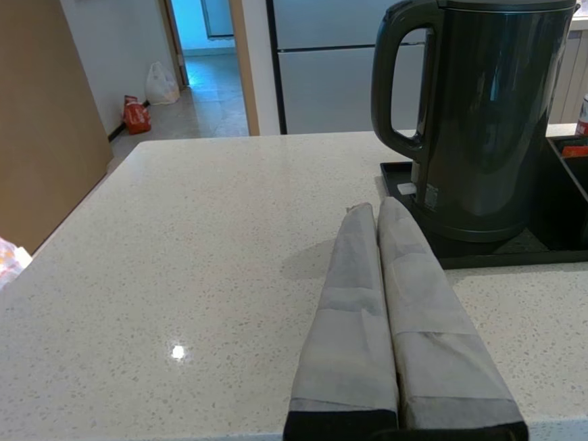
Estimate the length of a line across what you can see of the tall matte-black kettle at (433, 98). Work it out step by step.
Physical size ≈ 18.2 cm
Opposite edges: (372, 84), (546, 124)
Size in the image = √((546 − 372)² + (124 − 84)²) = 179 px
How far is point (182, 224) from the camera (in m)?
0.565
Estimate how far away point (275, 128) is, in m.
2.102
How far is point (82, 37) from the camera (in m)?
3.057
